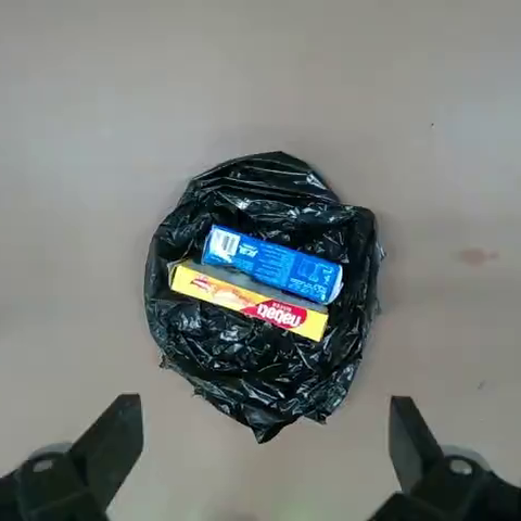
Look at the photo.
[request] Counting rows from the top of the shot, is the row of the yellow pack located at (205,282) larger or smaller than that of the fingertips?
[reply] smaller
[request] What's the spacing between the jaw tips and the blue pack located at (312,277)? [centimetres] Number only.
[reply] 40.0
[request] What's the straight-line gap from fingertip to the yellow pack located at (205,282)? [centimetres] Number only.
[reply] 37.6
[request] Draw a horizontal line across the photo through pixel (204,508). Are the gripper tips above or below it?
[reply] above
